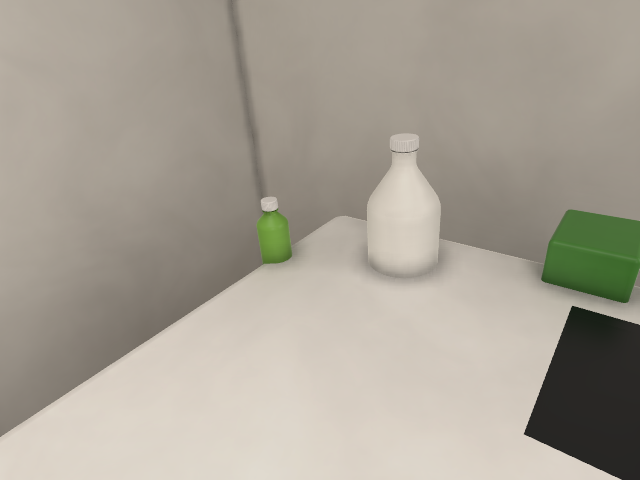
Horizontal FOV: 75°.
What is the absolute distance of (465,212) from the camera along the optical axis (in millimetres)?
1172

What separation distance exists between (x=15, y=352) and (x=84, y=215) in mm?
397

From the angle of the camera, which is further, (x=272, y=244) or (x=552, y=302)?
(x=272, y=244)

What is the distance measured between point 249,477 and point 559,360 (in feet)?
1.209

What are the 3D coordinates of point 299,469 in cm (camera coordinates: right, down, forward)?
(-1.9, 21.8, 39.5)

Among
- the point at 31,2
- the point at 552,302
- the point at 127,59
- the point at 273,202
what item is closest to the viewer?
the point at 552,302

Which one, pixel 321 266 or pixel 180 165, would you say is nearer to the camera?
pixel 321 266

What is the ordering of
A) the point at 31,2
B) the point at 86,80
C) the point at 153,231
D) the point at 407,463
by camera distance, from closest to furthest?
the point at 407,463 < the point at 31,2 < the point at 86,80 < the point at 153,231

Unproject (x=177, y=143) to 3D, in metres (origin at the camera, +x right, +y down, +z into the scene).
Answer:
(-0.455, -0.308, 1.330)

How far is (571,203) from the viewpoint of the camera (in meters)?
0.994

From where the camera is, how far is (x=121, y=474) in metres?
0.405

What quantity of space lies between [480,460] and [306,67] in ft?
3.888

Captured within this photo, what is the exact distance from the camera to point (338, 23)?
3.824ft

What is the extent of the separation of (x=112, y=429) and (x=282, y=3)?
1.219 metres

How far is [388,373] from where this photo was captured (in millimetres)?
490

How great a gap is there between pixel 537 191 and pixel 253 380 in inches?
34.04

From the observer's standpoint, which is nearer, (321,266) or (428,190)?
(428,190)

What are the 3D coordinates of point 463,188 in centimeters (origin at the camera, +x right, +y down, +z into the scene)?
(39.5, -14.2, 114.5)

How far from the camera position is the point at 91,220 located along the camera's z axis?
1.171m

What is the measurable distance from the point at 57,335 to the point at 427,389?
1.115m

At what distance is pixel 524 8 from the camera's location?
0.890 meters

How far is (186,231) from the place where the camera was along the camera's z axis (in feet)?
4.713

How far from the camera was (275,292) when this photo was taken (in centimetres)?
65.5
